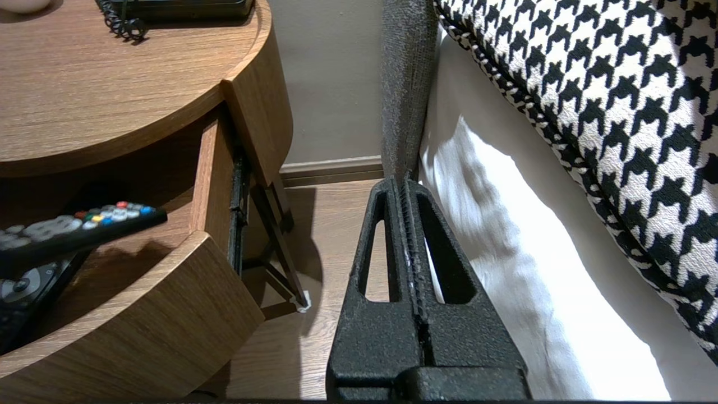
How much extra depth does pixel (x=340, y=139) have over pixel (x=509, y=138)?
roughly 65 centimetres
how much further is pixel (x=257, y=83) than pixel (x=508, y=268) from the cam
roughly 5 centimetres
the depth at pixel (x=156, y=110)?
roughly 32 centimetres
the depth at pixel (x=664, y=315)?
roughly 20 centimetres
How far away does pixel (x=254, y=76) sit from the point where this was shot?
roughly 38 centimetres
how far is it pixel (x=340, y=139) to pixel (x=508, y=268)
roughly 70 centimetres
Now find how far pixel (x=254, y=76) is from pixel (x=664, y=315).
roughly 39 centimetres
